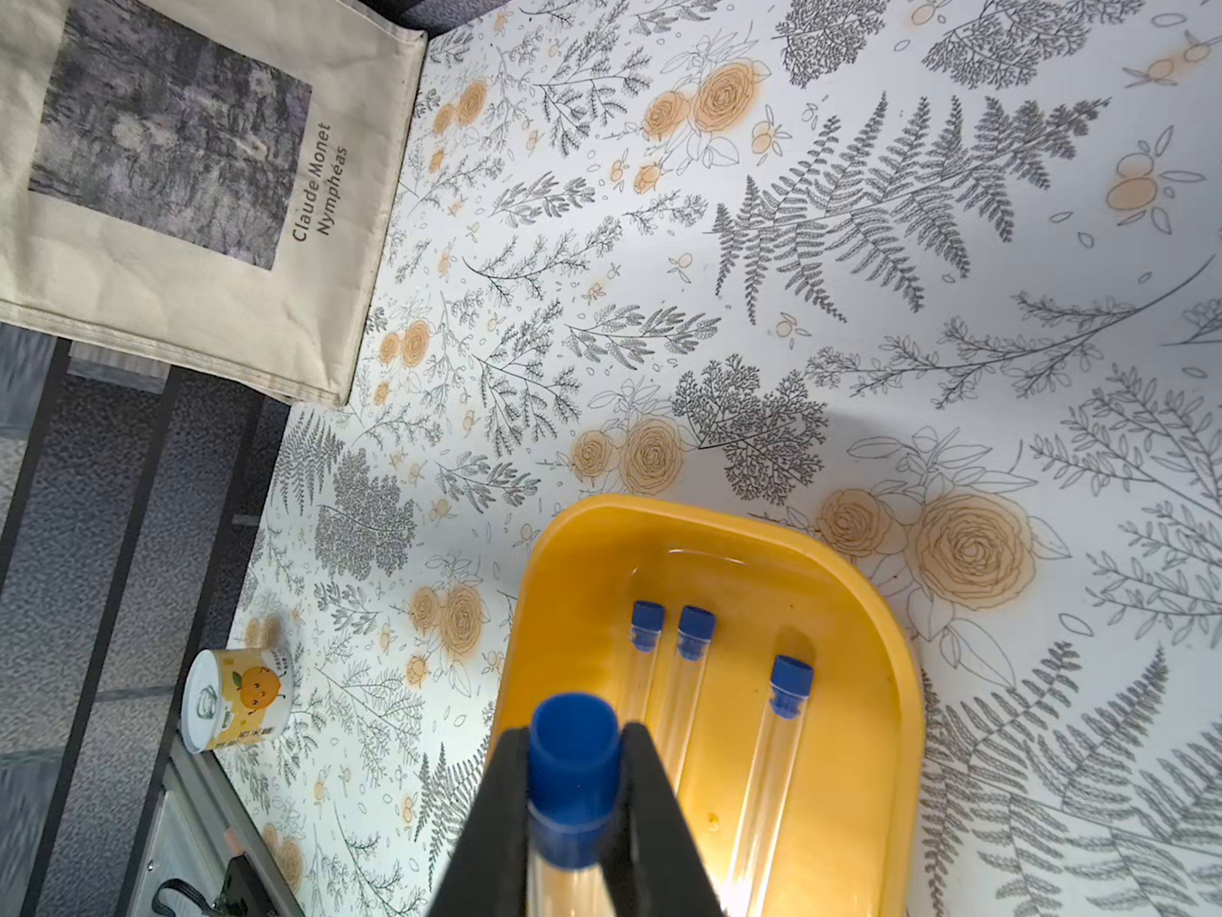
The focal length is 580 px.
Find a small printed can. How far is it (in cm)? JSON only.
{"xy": [241, 685], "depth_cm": 48.3}
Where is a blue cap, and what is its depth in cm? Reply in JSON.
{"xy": [571, 728], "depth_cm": 8.6}
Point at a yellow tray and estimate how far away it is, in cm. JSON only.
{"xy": [623, 547], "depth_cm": 28.4}
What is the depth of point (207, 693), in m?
0.48
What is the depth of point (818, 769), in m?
0.23
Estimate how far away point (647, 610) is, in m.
0.28
